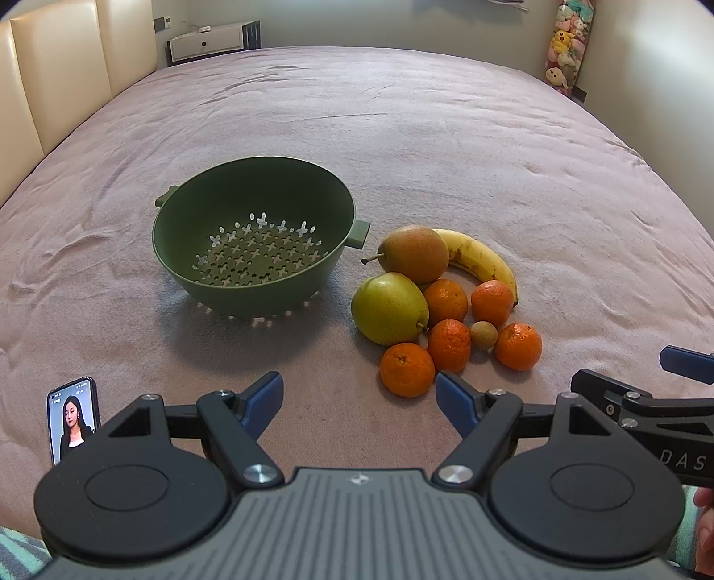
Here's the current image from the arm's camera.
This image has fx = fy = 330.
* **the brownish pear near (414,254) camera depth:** 30.5 cm.
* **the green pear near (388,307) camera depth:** 27.7 cm.
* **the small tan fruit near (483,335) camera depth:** 28.9 cm.
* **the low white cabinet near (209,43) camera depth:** 131.4 cm.
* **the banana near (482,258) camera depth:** 34.4 cm.
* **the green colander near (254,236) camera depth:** 38.4 cm.
